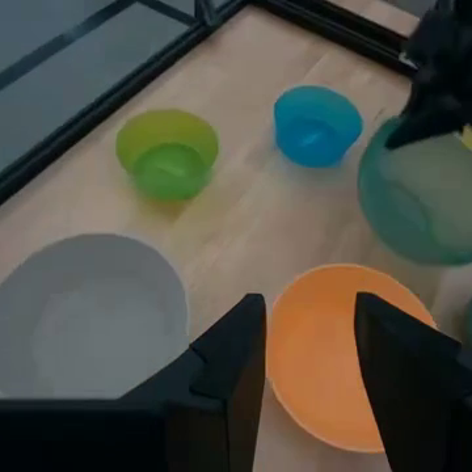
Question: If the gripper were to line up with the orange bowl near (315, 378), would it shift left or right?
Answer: right

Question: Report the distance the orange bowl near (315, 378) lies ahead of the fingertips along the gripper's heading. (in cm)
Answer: 25.6

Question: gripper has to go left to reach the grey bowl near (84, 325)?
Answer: Yes

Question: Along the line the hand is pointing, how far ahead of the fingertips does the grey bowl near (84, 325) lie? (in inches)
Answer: 10.6

